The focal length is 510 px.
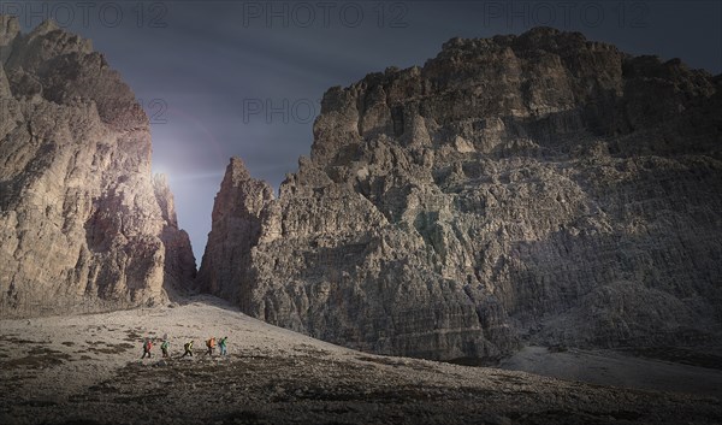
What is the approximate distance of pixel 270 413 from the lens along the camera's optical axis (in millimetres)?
25875

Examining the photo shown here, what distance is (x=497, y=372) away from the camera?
57.5 meters

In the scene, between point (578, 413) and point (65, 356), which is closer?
point (578, 413)

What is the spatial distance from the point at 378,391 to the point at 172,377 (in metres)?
16.5

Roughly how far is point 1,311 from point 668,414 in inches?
3176

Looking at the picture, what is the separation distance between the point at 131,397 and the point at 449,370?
117ft

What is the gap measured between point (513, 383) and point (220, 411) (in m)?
31.1

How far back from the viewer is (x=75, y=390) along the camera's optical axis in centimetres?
3222

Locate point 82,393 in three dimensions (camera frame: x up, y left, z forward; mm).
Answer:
(-10987, 16957, 31312)

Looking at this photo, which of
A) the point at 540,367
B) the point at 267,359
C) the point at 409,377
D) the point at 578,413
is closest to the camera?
the point at 578,413

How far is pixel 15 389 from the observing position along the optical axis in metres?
30.9

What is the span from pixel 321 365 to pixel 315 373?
29.7 feet

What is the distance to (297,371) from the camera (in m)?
46.8

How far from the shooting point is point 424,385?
41125mm

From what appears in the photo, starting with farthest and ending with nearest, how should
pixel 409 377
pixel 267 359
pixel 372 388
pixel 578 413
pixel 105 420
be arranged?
pixel 267 359 > pixel 409 377 > pixel 372 388 > pixel 578 413 > pixel 105 420

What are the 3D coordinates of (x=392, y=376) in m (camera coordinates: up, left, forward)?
(-14.96, -2.92, 47.03)

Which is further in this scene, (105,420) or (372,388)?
(372,388)

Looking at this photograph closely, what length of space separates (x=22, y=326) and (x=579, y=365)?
238 ft

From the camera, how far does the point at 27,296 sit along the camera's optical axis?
75.7 meters

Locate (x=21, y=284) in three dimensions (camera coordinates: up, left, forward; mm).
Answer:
(-10650, 50142, 75875)

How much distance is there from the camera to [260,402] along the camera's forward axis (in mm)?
29422

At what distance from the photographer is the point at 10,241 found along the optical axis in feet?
255

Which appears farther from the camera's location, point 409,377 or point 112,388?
point 409,377
